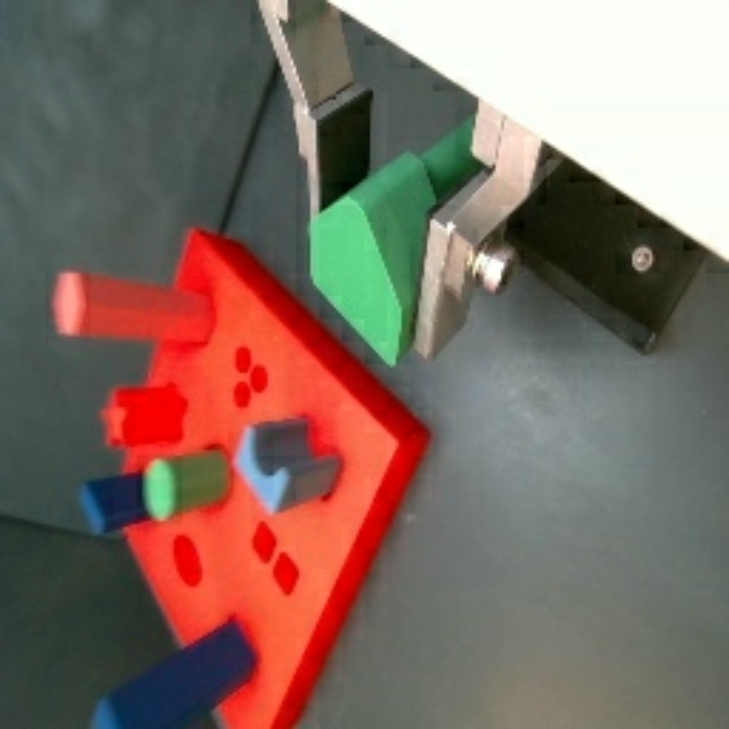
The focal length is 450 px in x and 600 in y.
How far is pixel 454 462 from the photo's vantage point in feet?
0.978

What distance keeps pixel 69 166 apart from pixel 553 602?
0.446 meters

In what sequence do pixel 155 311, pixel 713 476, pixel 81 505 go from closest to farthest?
pixel 713 476 → pixel 155 311 → pixel 81 505

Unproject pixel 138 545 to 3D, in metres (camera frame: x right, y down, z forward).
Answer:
(-0.203, 0.124, 0.413)

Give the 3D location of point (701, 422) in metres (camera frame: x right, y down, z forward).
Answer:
(0.177, 0.021, 0.226)

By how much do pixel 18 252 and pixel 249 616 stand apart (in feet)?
1.033

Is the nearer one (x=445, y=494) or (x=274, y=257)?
(x=445, y=494)

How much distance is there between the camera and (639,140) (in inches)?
2.46

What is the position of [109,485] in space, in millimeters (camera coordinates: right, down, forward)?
(-211, 76, 379)

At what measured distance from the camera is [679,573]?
23.1 centimetres

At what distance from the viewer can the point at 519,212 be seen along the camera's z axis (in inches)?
10.56

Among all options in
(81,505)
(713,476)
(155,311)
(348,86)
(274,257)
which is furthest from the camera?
(81,505)

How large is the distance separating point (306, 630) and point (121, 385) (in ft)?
0.916

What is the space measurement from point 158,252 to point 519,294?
32.0 cm

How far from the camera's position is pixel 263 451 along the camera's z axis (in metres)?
0.266

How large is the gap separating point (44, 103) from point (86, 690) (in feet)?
1.272

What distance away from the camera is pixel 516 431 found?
0.276 m

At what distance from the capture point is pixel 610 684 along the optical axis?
0.248 meters

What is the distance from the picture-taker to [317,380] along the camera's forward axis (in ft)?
0.977

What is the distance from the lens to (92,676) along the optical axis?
0.416 m

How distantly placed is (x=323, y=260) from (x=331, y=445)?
0.153m

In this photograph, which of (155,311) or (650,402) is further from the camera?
(155,311)

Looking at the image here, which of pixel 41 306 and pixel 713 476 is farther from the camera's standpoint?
pixel 41 306
